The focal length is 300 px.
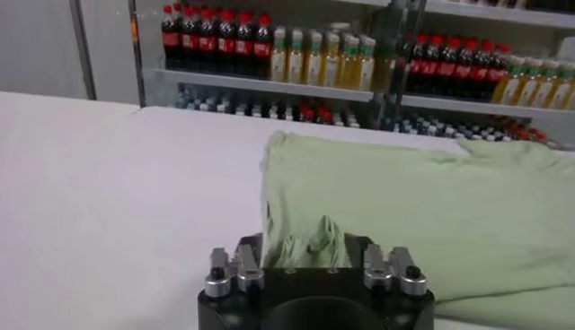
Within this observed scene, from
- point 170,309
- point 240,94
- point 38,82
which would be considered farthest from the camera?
point 38,82

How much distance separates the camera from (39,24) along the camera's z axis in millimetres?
1648

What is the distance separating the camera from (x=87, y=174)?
33.1 cm

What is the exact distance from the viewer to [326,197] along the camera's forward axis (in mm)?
346

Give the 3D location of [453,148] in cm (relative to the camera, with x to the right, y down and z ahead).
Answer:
(29.9, -3.9, 53.2)

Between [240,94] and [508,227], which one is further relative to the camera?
[240,94]

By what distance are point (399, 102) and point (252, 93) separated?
0.69 m

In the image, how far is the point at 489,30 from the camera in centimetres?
141.2

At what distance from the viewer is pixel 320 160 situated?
42.3 centimetres

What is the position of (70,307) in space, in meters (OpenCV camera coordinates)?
(-0.142, 0.090, 0.192)

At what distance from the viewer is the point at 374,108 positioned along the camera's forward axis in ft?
3.98

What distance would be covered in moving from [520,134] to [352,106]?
0.75m

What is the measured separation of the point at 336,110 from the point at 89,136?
46.58 inches

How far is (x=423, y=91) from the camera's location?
1240 millimetres

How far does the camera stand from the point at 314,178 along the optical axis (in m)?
0.38

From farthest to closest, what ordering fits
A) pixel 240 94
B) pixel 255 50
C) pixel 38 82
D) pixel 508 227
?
pixel 38 82
pixel 240 94
pixel 255 50
pixel 508 227

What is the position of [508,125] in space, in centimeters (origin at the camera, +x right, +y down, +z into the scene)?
(106.1, -21.6, 141.3)

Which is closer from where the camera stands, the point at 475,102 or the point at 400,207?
the point at 400,207

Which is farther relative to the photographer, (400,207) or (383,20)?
(383,20)

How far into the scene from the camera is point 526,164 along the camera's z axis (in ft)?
1.64

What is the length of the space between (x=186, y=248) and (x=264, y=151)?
0.693 ft

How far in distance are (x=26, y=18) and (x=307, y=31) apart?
161.2 cm

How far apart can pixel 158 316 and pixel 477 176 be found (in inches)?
17.57
